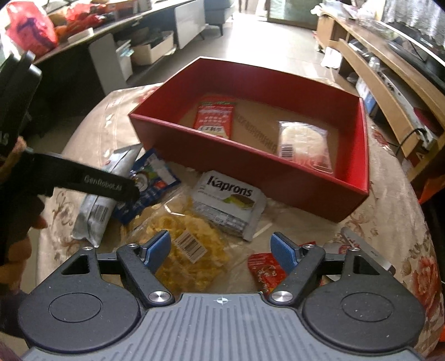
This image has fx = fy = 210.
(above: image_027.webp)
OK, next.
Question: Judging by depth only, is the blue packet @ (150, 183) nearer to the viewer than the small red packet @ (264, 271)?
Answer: no

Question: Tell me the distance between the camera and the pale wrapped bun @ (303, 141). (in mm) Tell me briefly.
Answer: Somewhere near 219 millimeters.

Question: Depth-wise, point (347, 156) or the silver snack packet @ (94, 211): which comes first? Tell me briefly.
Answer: The silver snack packet @ (94, 211), it seems.

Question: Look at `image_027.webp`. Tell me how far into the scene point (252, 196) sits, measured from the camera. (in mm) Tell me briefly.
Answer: The depth is 216 millimeters.

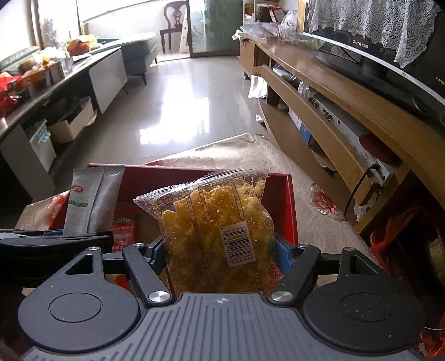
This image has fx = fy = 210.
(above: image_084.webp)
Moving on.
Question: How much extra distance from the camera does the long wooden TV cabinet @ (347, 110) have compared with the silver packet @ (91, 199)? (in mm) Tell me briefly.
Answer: By about 115 millimeters.

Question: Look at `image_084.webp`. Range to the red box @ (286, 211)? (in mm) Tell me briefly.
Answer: Maybe 206 millimeters.

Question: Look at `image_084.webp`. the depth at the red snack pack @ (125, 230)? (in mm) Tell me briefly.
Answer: I'd say 245 millimeters.

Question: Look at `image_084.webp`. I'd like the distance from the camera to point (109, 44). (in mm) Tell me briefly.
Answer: Looks like 1280 millimeters.

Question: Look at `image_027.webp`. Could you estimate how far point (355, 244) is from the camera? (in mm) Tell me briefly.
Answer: Around 179 millimeters.

